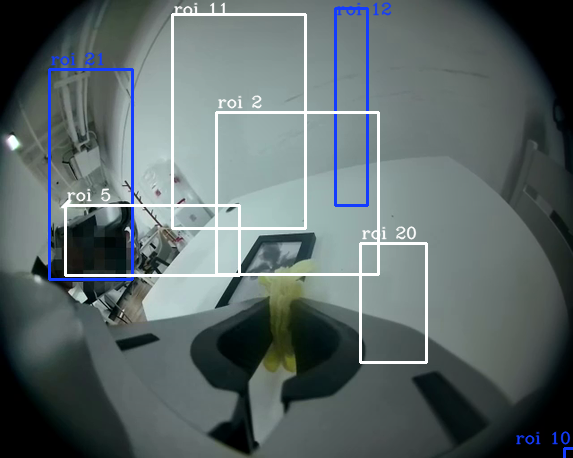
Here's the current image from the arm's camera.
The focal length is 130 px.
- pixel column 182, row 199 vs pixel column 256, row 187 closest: pixel column 256, row 187
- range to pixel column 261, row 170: 768 millimeters
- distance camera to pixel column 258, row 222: 350 millimeters
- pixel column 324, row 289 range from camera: 151 millimeters
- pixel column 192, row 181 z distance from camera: 1049 millimeters
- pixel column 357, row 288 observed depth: 136 millimeters
